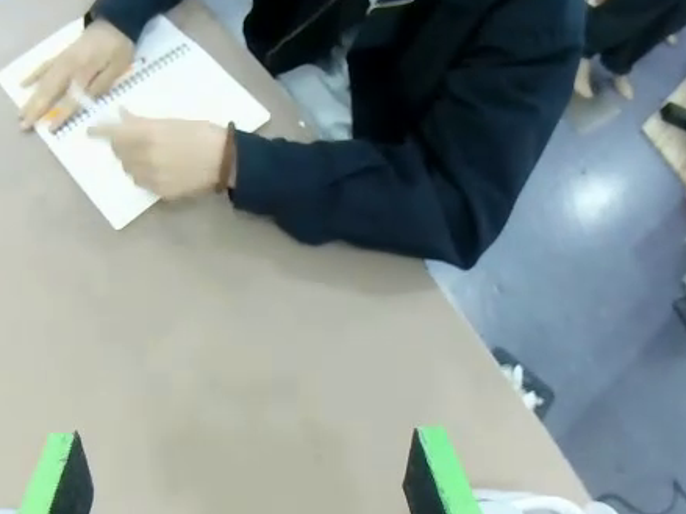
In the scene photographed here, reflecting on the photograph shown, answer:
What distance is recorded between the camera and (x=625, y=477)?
1.481 m

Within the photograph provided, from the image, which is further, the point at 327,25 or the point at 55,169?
the point at 327,25

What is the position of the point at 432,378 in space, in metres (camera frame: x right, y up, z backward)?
(0.090, -0.121, -0.557)

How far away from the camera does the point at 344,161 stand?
51.9 centimetres

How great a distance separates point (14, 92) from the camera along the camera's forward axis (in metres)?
0.580

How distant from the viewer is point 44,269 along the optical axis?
523 mm

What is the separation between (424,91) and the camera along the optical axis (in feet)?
2.009

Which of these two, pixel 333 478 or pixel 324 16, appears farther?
pixel 324 16

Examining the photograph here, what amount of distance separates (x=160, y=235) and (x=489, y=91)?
35.0cm

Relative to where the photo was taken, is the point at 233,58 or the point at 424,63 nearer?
the point at 424,63

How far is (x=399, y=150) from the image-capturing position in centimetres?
54.0

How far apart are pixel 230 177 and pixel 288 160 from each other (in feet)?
0.190

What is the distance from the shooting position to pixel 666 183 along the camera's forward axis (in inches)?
73.64

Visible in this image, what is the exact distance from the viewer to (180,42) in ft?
2.072

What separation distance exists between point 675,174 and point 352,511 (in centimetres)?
196.0

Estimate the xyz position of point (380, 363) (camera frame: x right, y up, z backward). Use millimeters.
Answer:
(38, -104, -552)

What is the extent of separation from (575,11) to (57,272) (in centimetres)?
56.5

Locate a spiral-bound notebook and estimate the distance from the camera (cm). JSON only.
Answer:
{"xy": [164, 99], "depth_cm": 60.3}
